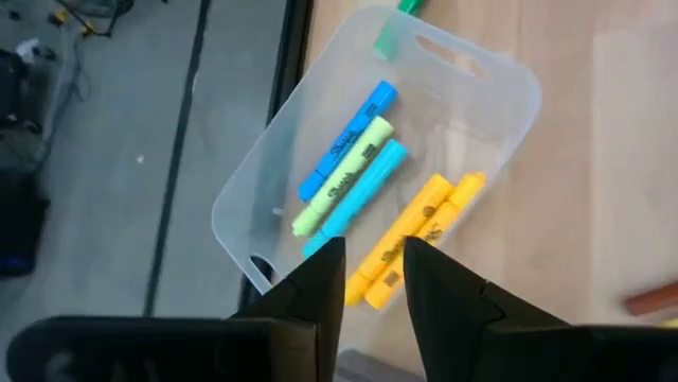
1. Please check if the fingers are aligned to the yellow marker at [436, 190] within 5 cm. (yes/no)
No
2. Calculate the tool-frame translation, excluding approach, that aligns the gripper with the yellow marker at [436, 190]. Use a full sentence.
To center the yellow marker at [436, 190] on the tool axis, the gripper moves 5.7 cm to the right and 2.6 cm down.
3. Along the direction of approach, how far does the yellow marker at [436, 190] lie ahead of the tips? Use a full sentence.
The yellow marker at [436, 190] lies ahead of the gripper tips, along the gripper axis, by 13.6 cm.
